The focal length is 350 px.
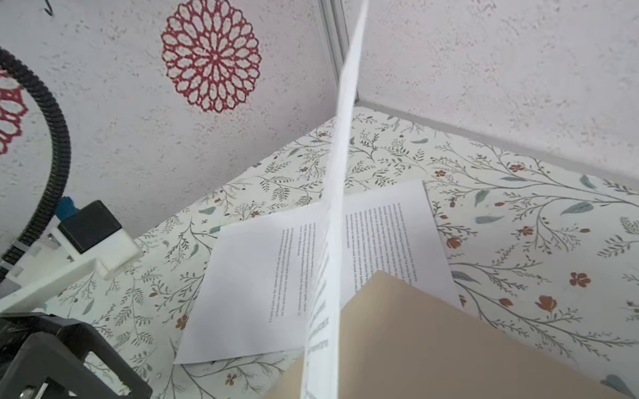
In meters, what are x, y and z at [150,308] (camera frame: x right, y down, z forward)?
(-0.212, 0.130, 0.438)

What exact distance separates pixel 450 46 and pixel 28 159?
2.122 feet

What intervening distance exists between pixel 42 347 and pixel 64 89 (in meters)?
0.478

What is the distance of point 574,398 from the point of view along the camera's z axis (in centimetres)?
23.4

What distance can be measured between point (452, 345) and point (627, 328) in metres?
0.134

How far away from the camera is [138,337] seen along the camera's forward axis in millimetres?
406

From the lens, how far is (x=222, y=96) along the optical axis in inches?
26.16

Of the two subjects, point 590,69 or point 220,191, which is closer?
point 590,69

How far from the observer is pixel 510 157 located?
46.3 centimetres

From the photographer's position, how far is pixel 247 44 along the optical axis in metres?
0.661

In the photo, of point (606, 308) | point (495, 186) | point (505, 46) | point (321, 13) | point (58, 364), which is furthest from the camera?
point (321, 13)

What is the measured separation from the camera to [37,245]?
243 millimetres

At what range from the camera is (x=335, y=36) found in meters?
0.728

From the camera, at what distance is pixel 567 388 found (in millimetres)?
240

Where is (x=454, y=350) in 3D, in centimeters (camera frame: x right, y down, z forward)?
(11.6, 12.2, 28.6)

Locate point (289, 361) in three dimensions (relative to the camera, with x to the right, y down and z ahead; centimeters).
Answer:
(-2.9, 14.6, 32.4)

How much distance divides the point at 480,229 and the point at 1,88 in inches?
25.30

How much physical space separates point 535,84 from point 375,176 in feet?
0.768

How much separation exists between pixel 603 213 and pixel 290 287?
0.342 meters

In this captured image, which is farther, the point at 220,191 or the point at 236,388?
the point at 220,191

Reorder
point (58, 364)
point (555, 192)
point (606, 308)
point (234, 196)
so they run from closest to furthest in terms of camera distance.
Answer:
point (58, 364) < point (606, 308) < point (555, 192) < point (234, 196)

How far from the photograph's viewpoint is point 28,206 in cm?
55.4
